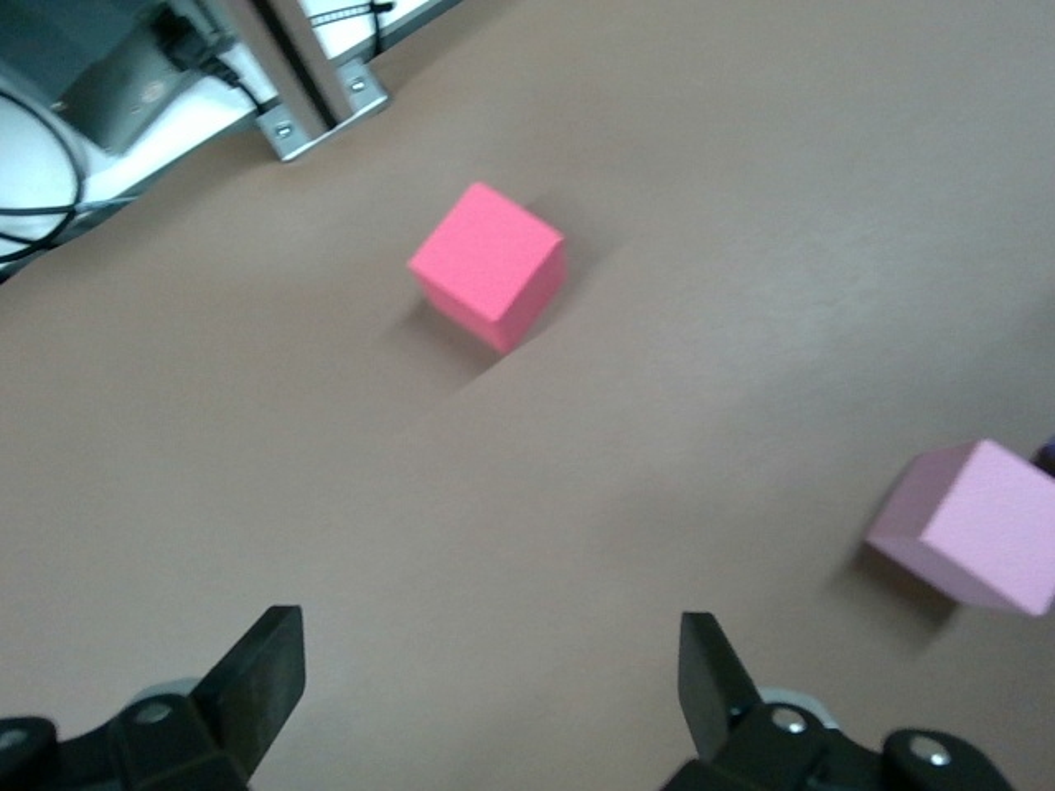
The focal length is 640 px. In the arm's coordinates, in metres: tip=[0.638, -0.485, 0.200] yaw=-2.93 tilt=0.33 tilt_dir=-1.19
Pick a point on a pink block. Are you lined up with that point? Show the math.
Pink block: pixel (968, 518)
Where the gripper would land: (537, 596)
Offset right in the picture ≈ 0.206 m
Offset up in the picture ≈ 0.036 m
Picture right, in the arm's axes = (cos(yaw), sin(yaw)) = (cos(-2.93), sin(-2.93)) = (-0.978, -0.210)
Picture up, in the arm's axes = (-sin(yaw), cos(yaw)) = (0.210, -0.978)
Move = offset right × picture right + offset up × picture up = 0.206 × (-0.978, -0.210) + 0.036 × (0.210, -0.978) = (-0.194, -0.078) m
Target = tip + move = (0.638, -0.485) + (-0.194, -0.078) = (0.444, -0.563) m
Distance to move = √((-0.194)² + (-0.078)²) = 0.209 m
Lined up (within 0.02 m)? 0.209 ≥ 0.02, so no
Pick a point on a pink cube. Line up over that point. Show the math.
Pink cube: pixel (488, 267)
Where the gripper would land: (537, 596)
Offset right in the picture ≈ -0.019 m
Offset up in the picture ≈ 0.172 m
Picture right, in the arm's axes = (cos(yaw), sin(yaw)) = (cos(-2.93), sin(-2.93)) = (-0.978, -0.210)
Picture up, in the arm's axes = (-sin(yaw), cos(yaw)) = (0.210, -0.978)
Move = offset right × picture right + offset up × picture up = -0.019 × (-0.978, -0.210) + 0.172 × (0.210, -0.978) = (0.055, -0.164) m
Target = tip + move = (0.638, -0.485) + (0.055, -0.164) = (0.693, -0.649) m
Distance to move = √(0.055² + (-0.164)²) = 0.173 m
Lined up before moving (within 0.02 m)? 0.173 ≥ 0.02, so no
